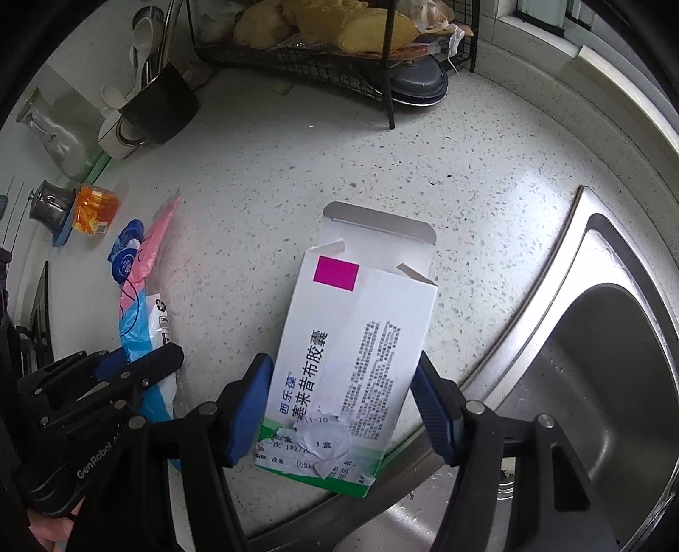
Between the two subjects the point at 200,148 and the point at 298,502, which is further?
the point at 200,148

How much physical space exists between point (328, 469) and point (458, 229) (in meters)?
0.14

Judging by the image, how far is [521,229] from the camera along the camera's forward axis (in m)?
0.13

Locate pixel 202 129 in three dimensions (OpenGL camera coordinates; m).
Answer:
(-0.154, 0.179, -0.219)

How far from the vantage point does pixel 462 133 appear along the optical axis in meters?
0.15

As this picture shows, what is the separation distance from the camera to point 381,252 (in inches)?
4.31

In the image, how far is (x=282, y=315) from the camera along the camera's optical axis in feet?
0.47

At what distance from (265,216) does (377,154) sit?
0.285 ft

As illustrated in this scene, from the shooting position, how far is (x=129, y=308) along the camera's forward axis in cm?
12.3

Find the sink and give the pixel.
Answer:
[595, 339]

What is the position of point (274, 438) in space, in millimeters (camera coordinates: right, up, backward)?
(-28, -63, -94)

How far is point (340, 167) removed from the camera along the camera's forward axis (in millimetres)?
161

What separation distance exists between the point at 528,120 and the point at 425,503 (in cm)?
43.6

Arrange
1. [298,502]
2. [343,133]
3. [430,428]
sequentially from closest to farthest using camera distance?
1. [430,428]
2. [298,502]
3. [343,133]

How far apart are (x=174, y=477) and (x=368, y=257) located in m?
0.22

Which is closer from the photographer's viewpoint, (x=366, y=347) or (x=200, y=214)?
(x=366, y=347)

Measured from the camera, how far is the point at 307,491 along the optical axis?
118mm

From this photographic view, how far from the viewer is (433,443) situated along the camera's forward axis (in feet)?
0.25

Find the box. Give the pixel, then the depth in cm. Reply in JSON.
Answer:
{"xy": [360, 339], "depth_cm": 9.4}
